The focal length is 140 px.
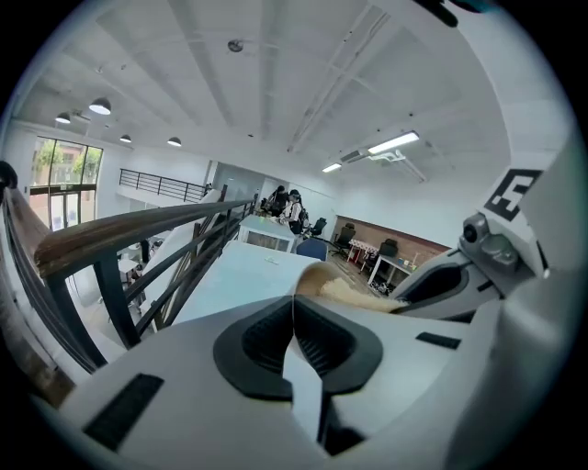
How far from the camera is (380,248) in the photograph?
332.5cm

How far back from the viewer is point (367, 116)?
214.9 cm

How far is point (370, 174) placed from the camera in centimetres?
439.7

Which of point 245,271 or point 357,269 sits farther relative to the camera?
point 357,269

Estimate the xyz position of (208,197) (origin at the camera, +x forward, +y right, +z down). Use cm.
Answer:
(375.1, -253.5, -98.5)

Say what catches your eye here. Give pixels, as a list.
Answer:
- bowl [315,279]

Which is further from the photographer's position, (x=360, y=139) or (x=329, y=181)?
(x=329, y=181)

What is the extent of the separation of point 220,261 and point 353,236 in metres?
4.43

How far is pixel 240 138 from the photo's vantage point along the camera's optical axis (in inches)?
181.82

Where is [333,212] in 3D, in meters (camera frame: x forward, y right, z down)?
(5.958, 1.810, -0.795)

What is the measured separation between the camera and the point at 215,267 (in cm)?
63.3

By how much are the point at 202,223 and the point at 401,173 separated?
608.0 centimetres

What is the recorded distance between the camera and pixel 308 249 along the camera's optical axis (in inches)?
69.59

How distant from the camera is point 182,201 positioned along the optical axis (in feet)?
14.93

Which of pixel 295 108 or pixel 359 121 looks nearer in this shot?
pixel 359 121

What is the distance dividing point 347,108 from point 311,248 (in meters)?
2.93

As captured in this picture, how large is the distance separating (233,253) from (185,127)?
21.324 feet

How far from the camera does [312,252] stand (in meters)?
1.73
